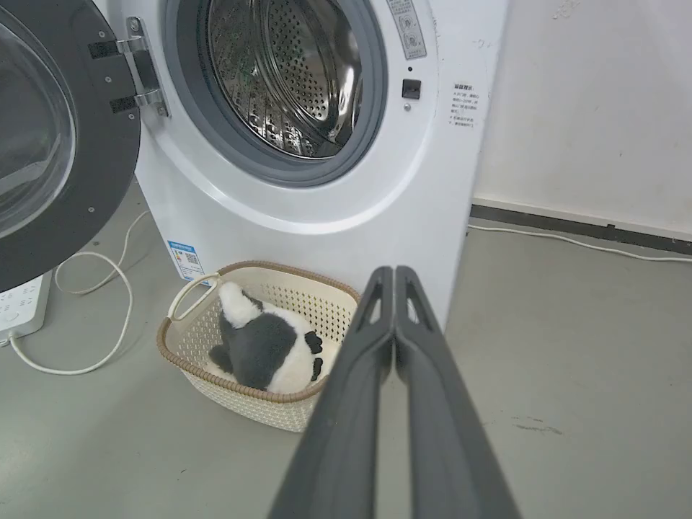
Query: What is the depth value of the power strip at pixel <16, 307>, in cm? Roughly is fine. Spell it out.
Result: eighty-three centimetres
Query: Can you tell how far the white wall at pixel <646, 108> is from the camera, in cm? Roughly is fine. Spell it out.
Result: seventy-three centimetres
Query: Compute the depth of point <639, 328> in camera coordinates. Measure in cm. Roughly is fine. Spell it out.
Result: seventy centimetres
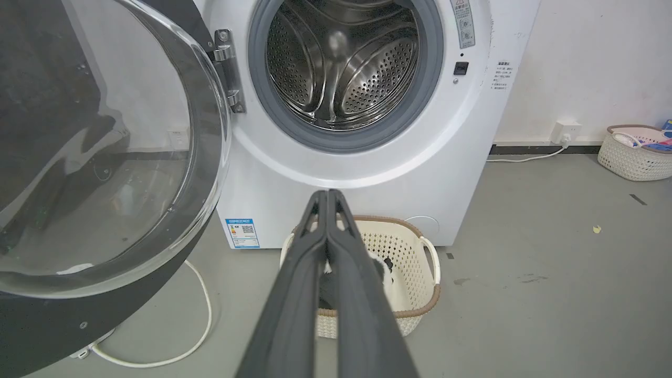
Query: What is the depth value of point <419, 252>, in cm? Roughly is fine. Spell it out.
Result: fifty-six centimetres
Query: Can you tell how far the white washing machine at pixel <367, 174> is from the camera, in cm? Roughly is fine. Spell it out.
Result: fifty-seven centimetres
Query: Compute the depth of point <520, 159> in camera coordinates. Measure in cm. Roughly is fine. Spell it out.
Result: one hundred eleven centimetres
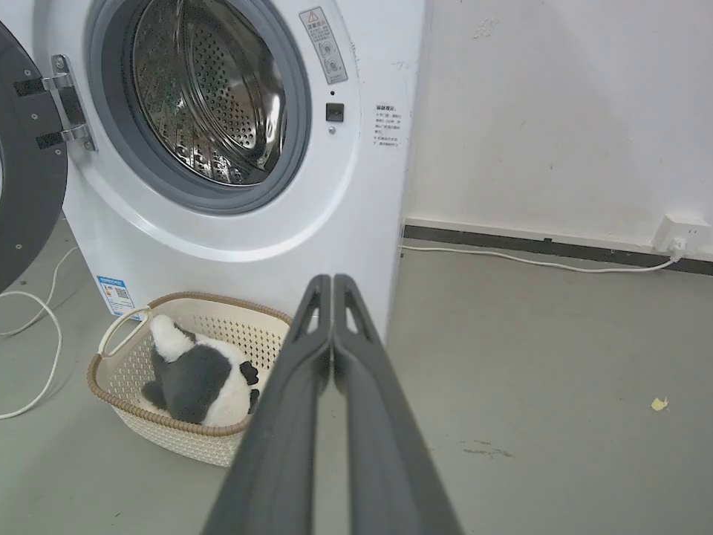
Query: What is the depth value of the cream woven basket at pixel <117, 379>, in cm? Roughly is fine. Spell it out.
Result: fifty-six centimetres
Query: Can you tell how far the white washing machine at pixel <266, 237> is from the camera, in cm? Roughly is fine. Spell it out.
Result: fifty-eight centimetres
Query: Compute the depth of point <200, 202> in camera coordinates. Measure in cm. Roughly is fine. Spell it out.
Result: fifty-seven centimetres
